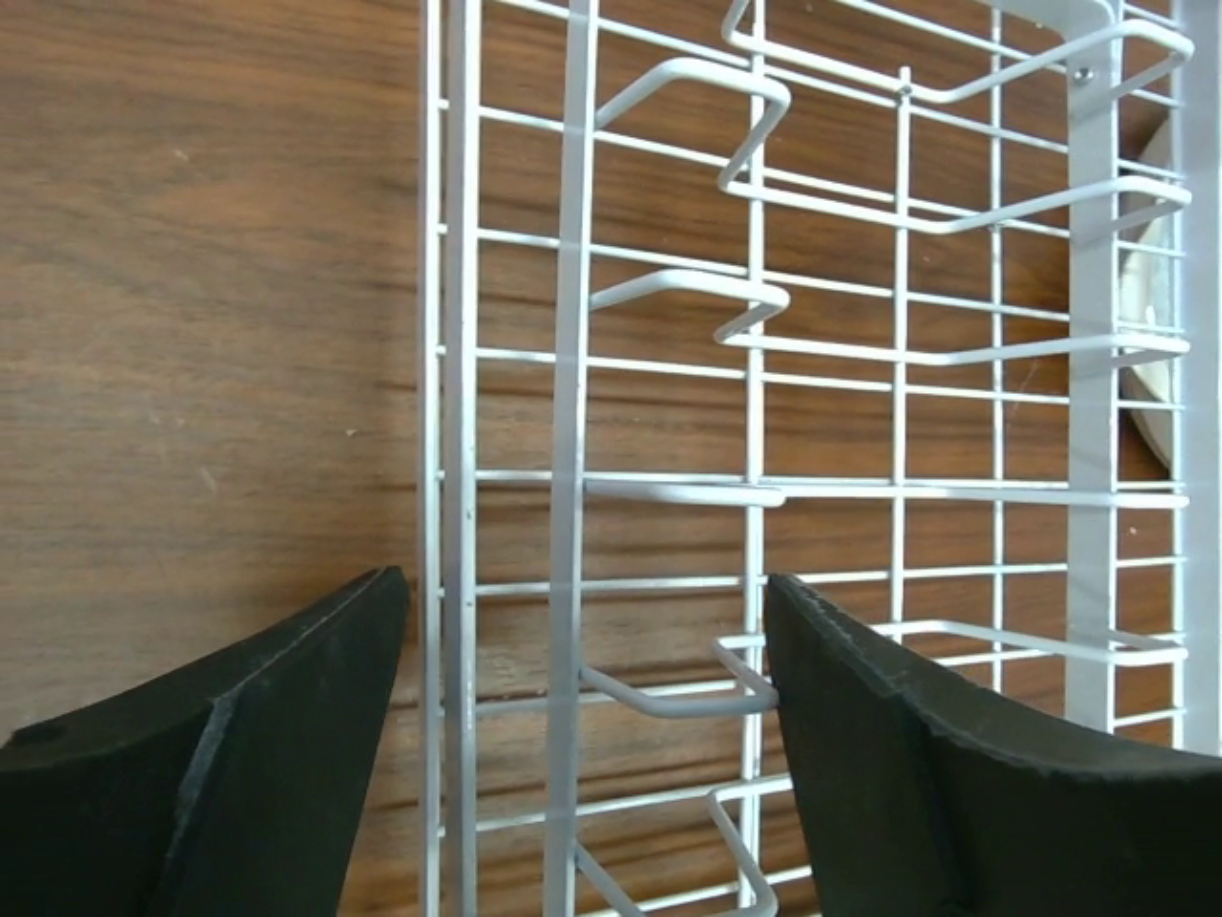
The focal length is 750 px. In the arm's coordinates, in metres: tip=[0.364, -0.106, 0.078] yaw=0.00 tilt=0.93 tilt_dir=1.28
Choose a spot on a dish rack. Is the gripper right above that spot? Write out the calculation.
Dish rack: at (1104, 209)
Spot straight below the gripper: (506, 558)
Gap right in the image ~ 0.157 m
Gap up in the image ~ 0.100 m
Image right, in the arm's axes = (cos(yaw), sin(yaw)) = (cos(0.00), sin(0.00)) = (1.000, 0.000)
Image up, in the arm's axes = (-sin(yaw), cos(yaw)) = (0.000, 1.000)
Move = gap right * image right + gap up * image up = 0.157 * (1.000, 0.000) + 0.100 * (0.000, 1.000) = (0.157, 0.100) m
Goal = tip + move = (0.364, -0.106) + (0.157, 0.100) = (0.521, -0.006) m
Distance to move = sqrt(0.157**2 + 0.100**2) = 0.186 m
Lined up (within 0.02 m)? 0.186 >= 0.02, so no
